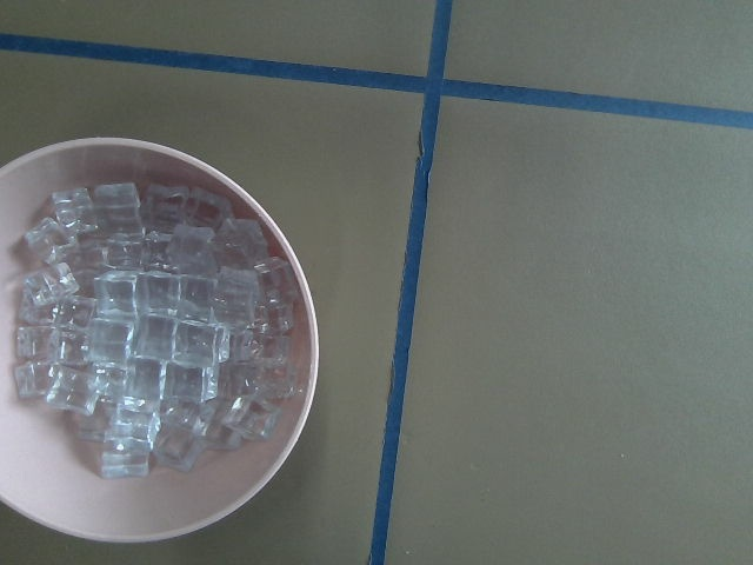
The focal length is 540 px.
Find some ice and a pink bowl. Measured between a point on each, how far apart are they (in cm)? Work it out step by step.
Ice: pixel (53, 281), depth ≈ 31.1 cm
Pink bowl: pixel (51, 482), depth ≈ 30.1 cm
Difference in the image plane ≈ 11.1 cm
Depth difference = 31.1 - 30.1 = 1.0 cm
Total distance = √(difference in the image plane² + depth difference²) = √(11.1² + 1.0²) = 11.1 cm
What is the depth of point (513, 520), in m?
0.368
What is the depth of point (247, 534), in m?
0.374
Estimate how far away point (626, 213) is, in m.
0.347
